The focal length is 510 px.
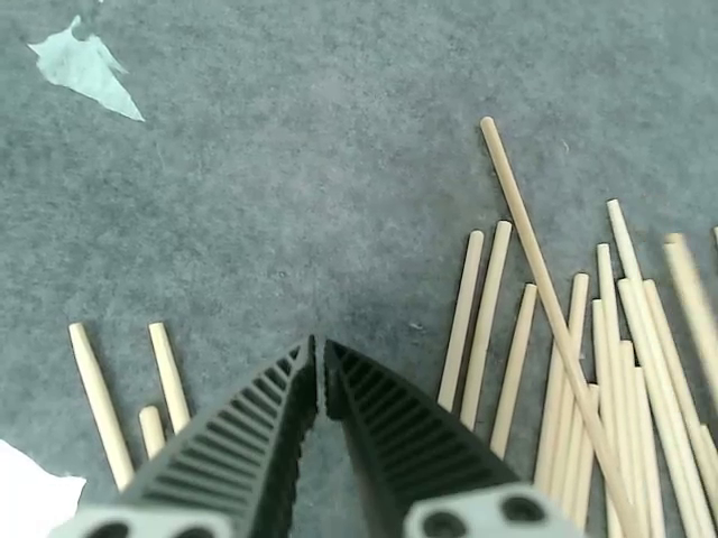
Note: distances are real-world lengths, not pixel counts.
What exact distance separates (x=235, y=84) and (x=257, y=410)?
137 millimetres

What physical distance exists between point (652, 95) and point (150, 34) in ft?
0.73

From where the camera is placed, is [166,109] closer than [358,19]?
Yes

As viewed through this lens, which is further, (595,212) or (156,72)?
(595,212)

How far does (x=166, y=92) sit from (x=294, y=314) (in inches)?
3.67

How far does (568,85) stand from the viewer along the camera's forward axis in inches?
9.09

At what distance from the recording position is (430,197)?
20.5 cm

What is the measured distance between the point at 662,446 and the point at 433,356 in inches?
4.23

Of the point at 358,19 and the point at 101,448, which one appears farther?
the point at 358,19

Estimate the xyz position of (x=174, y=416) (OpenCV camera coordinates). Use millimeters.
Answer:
(-59, 47, 165)

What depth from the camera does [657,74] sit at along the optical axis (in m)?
0.24

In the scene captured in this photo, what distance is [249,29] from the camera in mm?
197

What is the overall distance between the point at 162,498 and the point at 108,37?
0.17 metres

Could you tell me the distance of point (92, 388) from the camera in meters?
0.16

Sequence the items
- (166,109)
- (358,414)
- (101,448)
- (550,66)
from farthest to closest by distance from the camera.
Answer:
(550,66), (166,109), (101,448), (358,414)

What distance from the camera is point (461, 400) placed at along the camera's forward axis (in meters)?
0.20

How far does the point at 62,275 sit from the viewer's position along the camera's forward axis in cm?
16.7

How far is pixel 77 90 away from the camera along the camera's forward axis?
0.583ft

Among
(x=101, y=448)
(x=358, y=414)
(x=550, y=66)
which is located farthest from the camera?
(x=550, y=66)

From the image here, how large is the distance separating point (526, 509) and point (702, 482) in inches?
7.65

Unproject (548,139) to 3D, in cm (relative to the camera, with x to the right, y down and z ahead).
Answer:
(8.4, -5.7, 22.3)

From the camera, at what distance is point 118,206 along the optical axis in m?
0.17

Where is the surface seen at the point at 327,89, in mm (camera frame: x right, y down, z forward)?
(-12, -72, 201)
